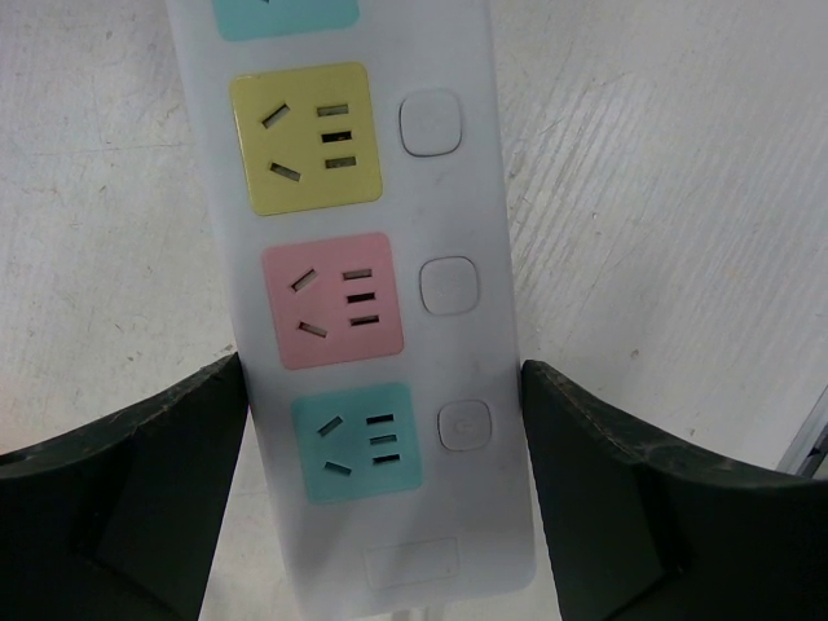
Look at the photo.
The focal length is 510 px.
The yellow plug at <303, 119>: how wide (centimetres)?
3.3 cm
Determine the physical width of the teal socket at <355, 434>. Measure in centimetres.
3.3 cm
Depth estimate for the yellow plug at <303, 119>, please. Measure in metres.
0.125 m
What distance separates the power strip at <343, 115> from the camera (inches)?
4.9 in
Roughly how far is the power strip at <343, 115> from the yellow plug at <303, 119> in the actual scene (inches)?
0.4 in
